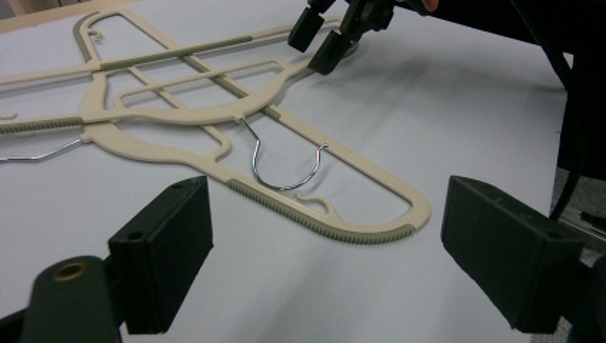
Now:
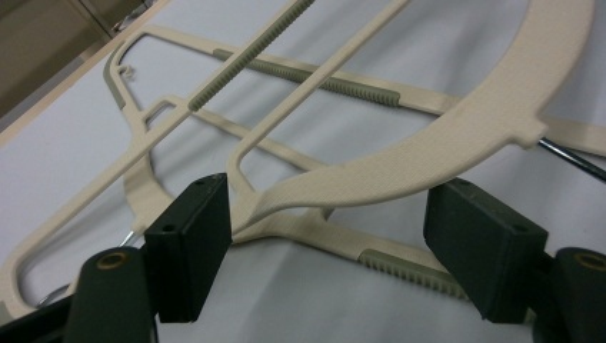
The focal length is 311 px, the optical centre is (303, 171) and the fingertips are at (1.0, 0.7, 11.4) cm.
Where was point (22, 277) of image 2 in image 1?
out of view
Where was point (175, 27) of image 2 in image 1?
[146, 20]
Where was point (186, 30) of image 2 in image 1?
[155, 25]
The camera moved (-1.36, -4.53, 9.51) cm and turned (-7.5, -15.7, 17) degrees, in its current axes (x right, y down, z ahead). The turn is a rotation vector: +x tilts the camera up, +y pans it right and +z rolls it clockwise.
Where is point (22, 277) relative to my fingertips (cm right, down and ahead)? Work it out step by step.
Match in image 1: out of view, so can't triangulate
Depth ≈ 16.4 cm
Right of the camera ≈ -15.0 cm
Down from the camera ≈ 5.7 cm
From the fingertips = (right, down, depth) - fingertips = (-15.0, 5.7, 16.4) - (1.0, 0.7, 11.4) = (-16.0, 5.0, 5.0) cm
Would the fingertips close on that exact spot? no
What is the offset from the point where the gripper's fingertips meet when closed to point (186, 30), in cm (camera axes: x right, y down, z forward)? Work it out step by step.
Match in image 1: (155, 25)
Lens distortion: small, but the shift is too small to rely on once the turn is undone
Depth ≈ 27.8 cm
Right of the camera = (x - centre x) × depth / focal length = (186 - 303) × 27.8 / 311 = -10.5 cm
Down from the camera = (y - centre y) × depth / focal length = (30 - 171) × 27.8 / 311 = -12.6 cm
From the fingertips = (right, down, depth) - fingertips = (-10.5, -12.6, 27.8) - (1.0, 0.7, 11.4) = (-11.5, -13.3, 16.4) cm
Would the fingertips close on that exact spot? no
